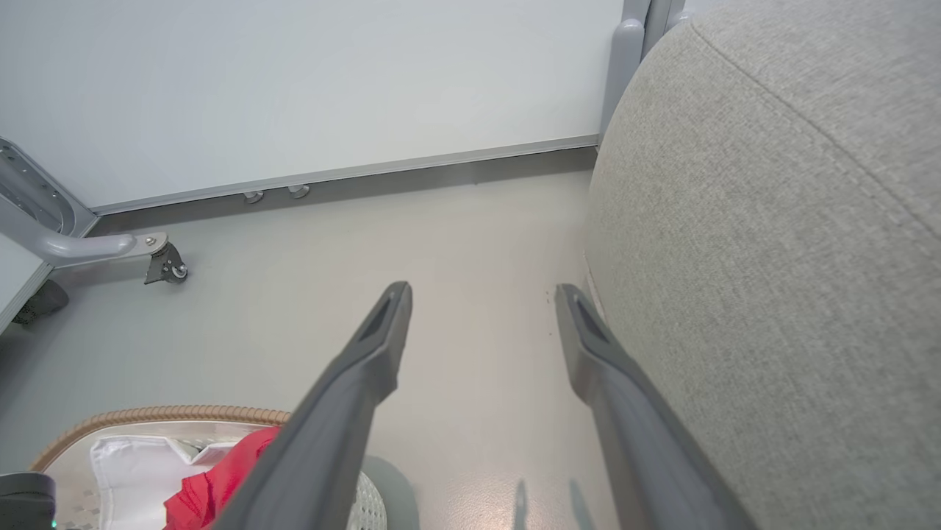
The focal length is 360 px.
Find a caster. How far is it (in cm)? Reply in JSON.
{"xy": [167, 269], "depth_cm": 57.0}
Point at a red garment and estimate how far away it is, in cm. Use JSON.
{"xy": [194, 506], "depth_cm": 26.9}
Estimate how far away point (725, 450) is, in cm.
15.1
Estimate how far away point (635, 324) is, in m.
0.239
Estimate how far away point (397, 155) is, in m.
0.590
